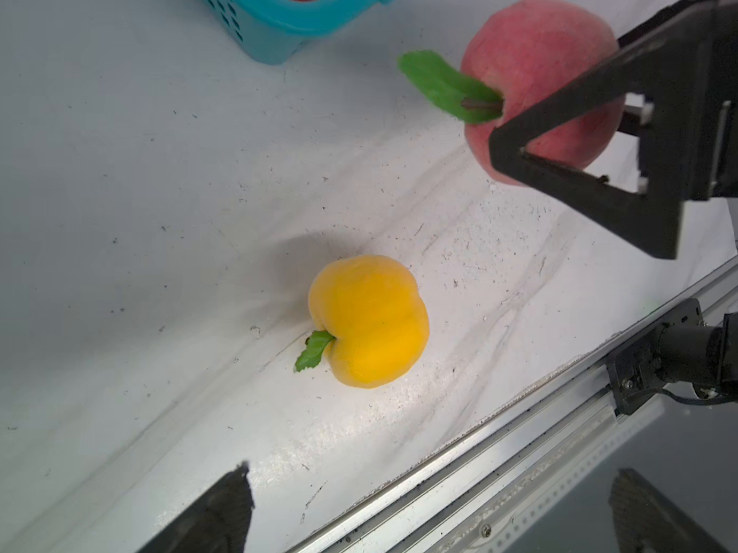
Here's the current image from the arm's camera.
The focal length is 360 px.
- Is the gripper more to the left than the peach near (x=542, y=40) is?
- Yes.
- Please report the left/right offset of the teal perforated plastic basket near (x=268, y=22) from the gripper. Reply in plain English.
- 6.5cm to the left to line up with the teal perforated plastic basket near (x=268, y=22).
- Where is the peach near (x=542, y=40) vertically relative to where my hand is pointing, in the wrist camera image? Tell me briefly.
- Should be 10.3cm up.
- How far is the teal perforated plastic basket near (x=268, y=22) beyond where the jaws currently end, along the gripper axis? Tell me briefly.
- 12.3cm.
- How should the TCP move vertically in its camera image, up or down, to point straight at the teal perforated plastic basket near (x=268, y=22)? Tell me briefly.
- Direction: up.
- How far ahead along the tool axis is the peach near (x=542, y=40) from the TCP? Tell me briefly.
- Something like 10.1cm.
